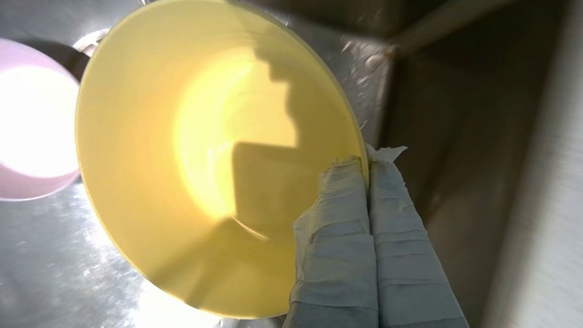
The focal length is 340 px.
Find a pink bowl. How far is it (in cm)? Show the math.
Pixel: (33, 87)
Endpoints: (33, 49), (33, 198)
Size in the image = 198 − 49 = 149 px
Actual size ≈ 12.1 cm
Depth = focal length × actual size / size in the image = 340 × 12.1 / 149 = 27.6 cm
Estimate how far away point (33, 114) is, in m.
0.29
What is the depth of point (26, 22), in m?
0.29
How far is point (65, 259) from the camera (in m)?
0.33
